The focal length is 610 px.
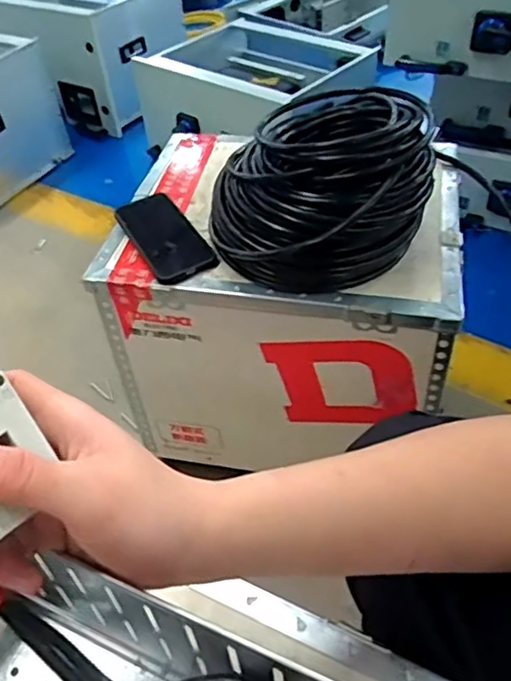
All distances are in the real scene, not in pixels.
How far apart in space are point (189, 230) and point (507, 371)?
2.401ft

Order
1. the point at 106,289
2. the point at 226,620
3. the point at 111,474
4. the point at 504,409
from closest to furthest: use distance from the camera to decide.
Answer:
1. the point at 111,474
2. the point at 226,620
3. the point at 106,289
4. the point at 504,409

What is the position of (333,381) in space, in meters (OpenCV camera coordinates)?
(0.099, 0.051, 0.788)

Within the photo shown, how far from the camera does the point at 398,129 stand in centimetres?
63.4

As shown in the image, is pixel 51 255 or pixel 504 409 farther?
pixel 51 255

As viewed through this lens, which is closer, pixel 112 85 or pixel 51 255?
pixel 51 255

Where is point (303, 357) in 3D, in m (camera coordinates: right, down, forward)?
(0.059, 0.021, 0.771)

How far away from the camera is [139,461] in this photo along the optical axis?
1.020 feet

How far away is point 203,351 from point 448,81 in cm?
87.8

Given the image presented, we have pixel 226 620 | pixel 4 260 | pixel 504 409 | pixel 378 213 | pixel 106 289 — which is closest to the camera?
pixel 226 620

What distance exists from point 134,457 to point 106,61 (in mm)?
1753

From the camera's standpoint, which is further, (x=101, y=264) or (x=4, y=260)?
(x=4, y=260)

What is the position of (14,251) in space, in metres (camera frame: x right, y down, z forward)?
(-0.626, -0.231, 1.577)

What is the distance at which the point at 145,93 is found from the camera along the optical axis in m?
1.756

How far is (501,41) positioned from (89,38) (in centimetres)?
115.9

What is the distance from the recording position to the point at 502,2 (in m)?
1.220

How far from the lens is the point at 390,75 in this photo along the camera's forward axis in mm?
1619

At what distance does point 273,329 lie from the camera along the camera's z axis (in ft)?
2.436

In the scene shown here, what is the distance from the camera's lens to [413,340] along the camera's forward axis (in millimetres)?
700

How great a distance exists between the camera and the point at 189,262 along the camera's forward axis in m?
0.744

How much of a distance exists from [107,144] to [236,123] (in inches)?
20.82

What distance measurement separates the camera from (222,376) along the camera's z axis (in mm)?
831

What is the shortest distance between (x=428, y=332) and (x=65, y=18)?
1556mm
